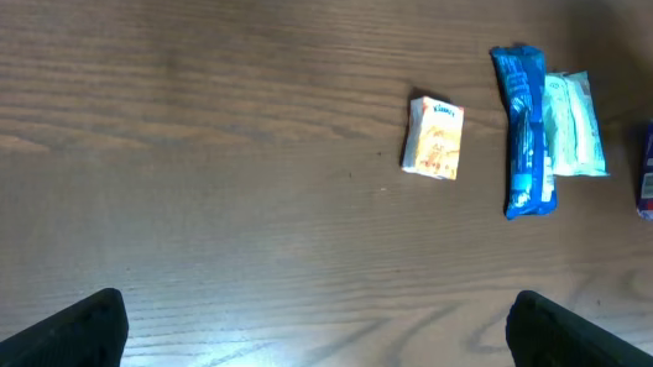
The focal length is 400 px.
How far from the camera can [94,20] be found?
31.7 centimetres

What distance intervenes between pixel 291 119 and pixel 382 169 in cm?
10.5

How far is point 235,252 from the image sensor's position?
35.1cm

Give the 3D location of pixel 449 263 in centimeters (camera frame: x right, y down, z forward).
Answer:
(12.9, 8.4, 42.9)

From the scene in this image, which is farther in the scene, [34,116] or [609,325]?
[609,325]

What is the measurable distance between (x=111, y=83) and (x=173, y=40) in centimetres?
6.3

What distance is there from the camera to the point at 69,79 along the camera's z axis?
309mm

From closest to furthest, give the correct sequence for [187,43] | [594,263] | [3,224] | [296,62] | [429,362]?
[3,224], [187,43], [296,62], [429,362], [594,263]

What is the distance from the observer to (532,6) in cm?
49.1

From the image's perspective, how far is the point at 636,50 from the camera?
55.6 cm

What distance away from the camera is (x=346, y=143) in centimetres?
39.3

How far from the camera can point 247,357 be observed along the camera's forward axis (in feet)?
1.154

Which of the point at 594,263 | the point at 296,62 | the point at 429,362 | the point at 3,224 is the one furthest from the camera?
the point at 594,263

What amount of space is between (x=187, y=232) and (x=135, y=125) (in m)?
0.099

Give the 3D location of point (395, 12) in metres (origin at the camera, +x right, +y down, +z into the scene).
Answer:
(0.072, -0.180, 0.419)

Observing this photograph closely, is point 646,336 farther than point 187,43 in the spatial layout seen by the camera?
Yes

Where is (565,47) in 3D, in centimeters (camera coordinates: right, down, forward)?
(30.3, -17.2, 50.8)

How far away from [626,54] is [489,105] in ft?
0.839

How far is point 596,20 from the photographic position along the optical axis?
1.742ft

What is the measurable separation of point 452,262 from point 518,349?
35.0cm

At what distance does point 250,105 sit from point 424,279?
0.246 m

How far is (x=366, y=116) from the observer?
1.319 ft

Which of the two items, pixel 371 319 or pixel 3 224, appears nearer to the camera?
pixel 3 224
